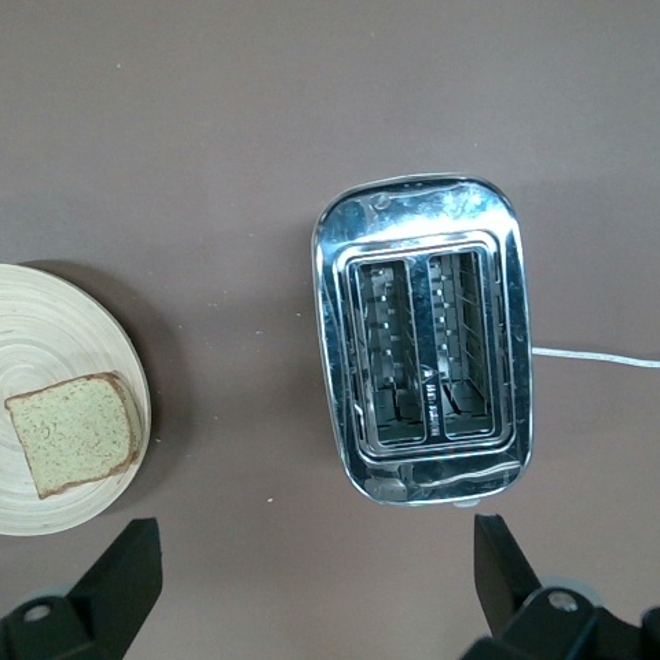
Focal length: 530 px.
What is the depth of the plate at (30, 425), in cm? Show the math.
True span ≈ 30.4 cm
Edges: (30, 268), (30, 535)
Apparent span = 535 - 268 = 267 px
Distance = focal length · true span / apparent span = 530 · 30.4 / 267 = 60.3 cm
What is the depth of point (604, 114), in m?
0.526
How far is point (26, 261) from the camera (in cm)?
57.5
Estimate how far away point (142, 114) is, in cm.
54.3
